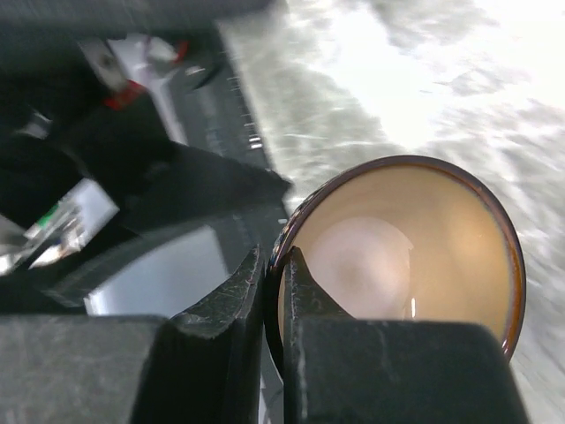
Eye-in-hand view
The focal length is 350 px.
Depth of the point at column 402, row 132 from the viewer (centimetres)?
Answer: 30.9 centimetres
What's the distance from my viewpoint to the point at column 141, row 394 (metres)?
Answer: 0.030 metres
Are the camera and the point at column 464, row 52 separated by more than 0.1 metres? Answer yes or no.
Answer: yes
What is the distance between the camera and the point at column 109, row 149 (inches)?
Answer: 6.4 inches
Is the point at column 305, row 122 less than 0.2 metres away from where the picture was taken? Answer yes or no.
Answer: no
